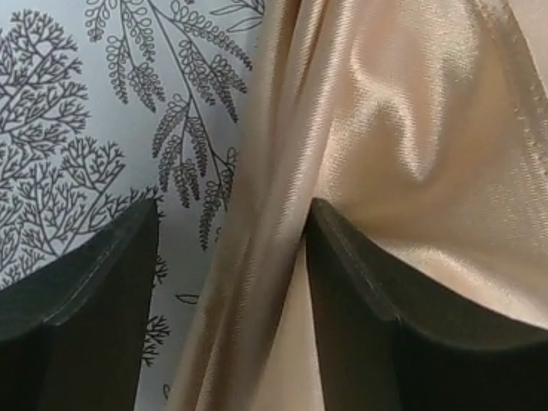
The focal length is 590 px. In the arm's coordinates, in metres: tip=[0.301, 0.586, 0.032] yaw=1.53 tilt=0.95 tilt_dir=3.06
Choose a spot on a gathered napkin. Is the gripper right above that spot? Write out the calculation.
Gathered napkin: pixel (493, 100)
Spot straight below the gripper: (229, 211)
Error right in the image ≈ 0.066 m
Error up in the image ≈ 0.029 m
Image right, in the arm's axes = (cos(yaw), sin(yaw)) = (cos(1.53), sin(1.53)) = (0.041, 0.999)
Image up, in the arm's axes = (-sin(yaw), cos(yaw)) = (-0.999, 0.041)
Move = error right × image right + error up × image up = 0.066 × (0.041, 0.999) + 0.029 × (-0.999, 0.041) = (-0.026, 0.067) m
Goal = tip + move = (0.301, 0.586) + (-0.026, 0.067) = (0.275, 0.653) m
Distance to move = √((-0.026)² + 0.067²) = 0.072 m
Lined up (within 0.02 m)? 0.072 ≥ 0.02, so no
